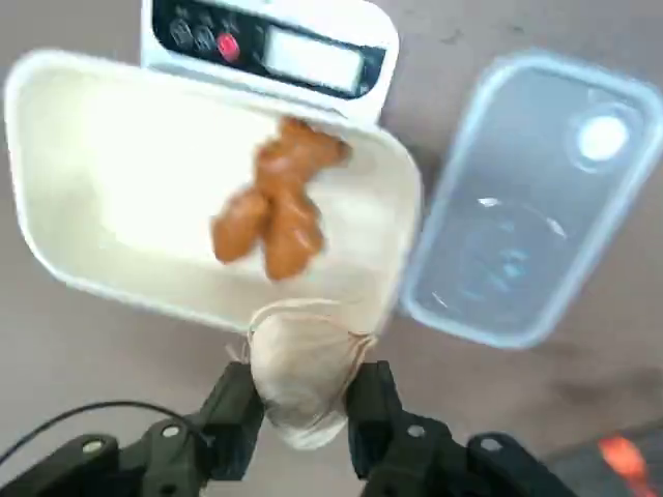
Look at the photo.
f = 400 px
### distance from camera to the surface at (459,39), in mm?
about 230 mm

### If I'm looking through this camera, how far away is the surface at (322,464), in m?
about 0.387 m

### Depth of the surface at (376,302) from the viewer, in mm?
about 208 mm

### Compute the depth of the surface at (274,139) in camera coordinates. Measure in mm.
about 222 mm

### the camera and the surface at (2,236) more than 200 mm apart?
yes

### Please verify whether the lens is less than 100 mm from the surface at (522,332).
no

